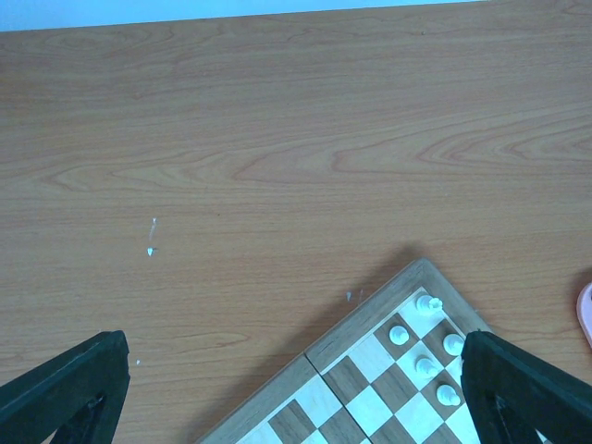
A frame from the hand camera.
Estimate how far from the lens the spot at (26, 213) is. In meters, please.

0.383 meters

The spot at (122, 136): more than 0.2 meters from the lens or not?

yes

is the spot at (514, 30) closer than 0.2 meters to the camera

no

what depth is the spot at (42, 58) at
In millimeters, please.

430 millimeters

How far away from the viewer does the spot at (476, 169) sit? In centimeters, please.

38.0 centimeters

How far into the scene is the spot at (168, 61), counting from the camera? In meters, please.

0.423 meters

